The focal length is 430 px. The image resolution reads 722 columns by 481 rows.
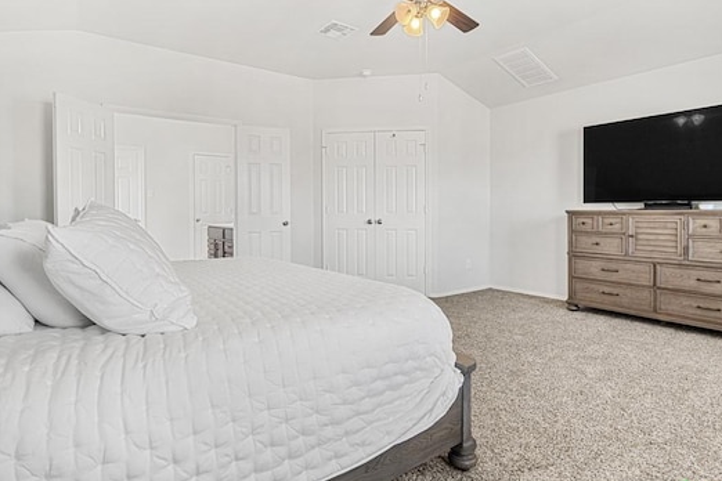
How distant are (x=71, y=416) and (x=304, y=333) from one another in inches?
21.6

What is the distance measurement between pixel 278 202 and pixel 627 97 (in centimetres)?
381

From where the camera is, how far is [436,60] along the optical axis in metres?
4.60

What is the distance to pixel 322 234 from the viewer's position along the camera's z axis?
16.9 ft

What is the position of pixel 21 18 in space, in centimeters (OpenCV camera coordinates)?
(-257, -168, 311)

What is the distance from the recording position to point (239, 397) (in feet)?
3.44

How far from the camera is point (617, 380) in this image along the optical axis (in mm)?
2545

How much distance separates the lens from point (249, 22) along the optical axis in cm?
361

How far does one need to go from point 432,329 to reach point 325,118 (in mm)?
4078

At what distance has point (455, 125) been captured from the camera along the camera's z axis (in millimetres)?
5263

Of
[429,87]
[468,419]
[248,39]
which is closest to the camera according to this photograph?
[468,419]

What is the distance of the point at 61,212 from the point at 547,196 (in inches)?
193

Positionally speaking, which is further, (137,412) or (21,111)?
(21,111)

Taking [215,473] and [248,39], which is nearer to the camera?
[215,473]

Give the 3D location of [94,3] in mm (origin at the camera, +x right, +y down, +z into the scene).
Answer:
(-2044, -1822, 3165)

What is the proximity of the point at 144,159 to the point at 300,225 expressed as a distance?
9.46 feet

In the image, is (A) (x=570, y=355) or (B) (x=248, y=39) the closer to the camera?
(A) (x=570, y=355)

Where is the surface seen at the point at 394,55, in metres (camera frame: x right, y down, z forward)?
(0.36, -1.96, 4.45)

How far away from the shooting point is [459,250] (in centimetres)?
541

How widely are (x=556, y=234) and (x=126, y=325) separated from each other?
4863 mm

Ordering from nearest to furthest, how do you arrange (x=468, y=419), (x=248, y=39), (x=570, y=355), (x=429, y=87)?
(x=468, y=419), (x=570, y=355), (x=248, y=39), (x=429, y=87)

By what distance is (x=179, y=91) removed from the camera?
13.5ft

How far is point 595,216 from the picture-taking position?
4.17 m
